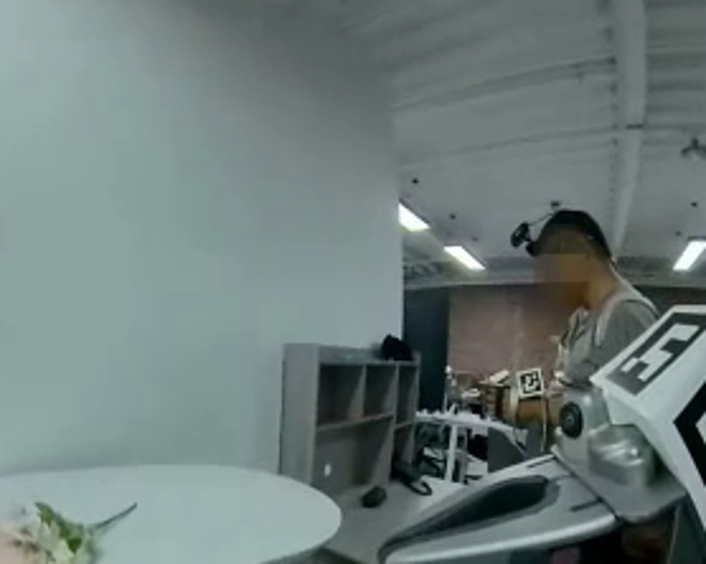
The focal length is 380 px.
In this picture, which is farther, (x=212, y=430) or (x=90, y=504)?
(x=212, y=430)

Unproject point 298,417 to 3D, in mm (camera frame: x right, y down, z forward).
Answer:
(-152, 417, 1169)

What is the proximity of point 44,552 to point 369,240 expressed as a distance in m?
1.68

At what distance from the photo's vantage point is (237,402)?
1.02m

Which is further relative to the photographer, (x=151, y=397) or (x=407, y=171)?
(x=407, y=171)

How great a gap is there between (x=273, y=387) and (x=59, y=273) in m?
0.73

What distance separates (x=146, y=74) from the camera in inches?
36.35

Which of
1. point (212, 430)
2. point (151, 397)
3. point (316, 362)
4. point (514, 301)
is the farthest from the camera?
point (514, 301)

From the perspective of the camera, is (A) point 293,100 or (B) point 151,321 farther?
(A) point 293,100

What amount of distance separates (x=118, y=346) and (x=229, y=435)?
1.429ft

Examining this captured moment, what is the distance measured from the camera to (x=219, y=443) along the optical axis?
3.112 ft

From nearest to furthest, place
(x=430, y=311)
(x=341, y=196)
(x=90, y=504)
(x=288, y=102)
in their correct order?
(x=90, y=504), (x=288, y=102), (x=341, y=196), (x=430, y=311)

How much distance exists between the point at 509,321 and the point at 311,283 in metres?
4.92

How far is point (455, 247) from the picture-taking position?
5.18 meters

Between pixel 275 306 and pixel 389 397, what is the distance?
2.370 feet

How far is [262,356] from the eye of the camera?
113.9 centimetres

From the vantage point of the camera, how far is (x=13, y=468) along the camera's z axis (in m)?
0.47

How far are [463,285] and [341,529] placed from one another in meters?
5.22

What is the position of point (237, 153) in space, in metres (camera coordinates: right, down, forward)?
(-0.312, -0.393, 1.162)

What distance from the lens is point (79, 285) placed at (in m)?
0.68

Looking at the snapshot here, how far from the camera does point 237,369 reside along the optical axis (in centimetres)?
104.4

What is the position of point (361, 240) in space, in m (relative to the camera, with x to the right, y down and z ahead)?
(0.038, -0.173, 1.745)

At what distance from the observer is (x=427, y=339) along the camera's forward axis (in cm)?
229.9
